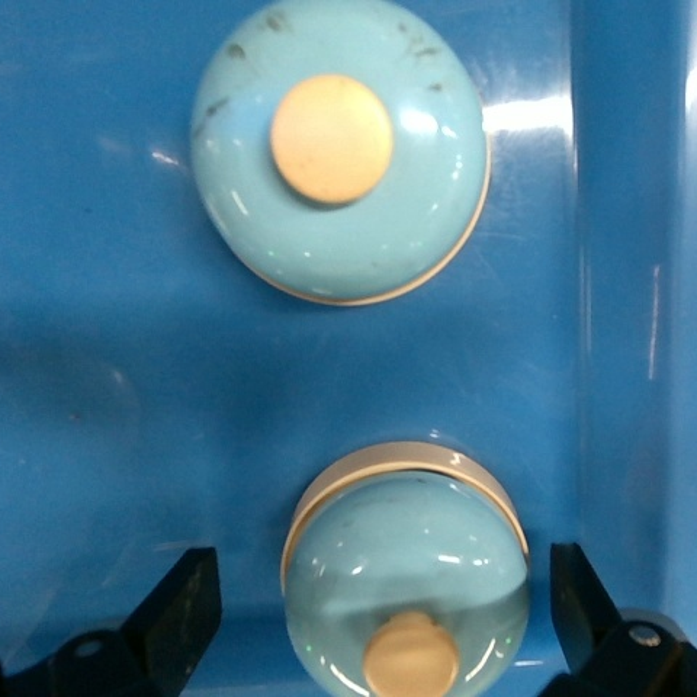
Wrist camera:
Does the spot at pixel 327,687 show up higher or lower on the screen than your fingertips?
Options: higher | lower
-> lower
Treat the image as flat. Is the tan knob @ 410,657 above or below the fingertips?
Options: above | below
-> below
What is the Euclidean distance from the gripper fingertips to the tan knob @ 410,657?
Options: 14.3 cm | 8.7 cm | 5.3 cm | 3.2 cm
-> 5.3 cm
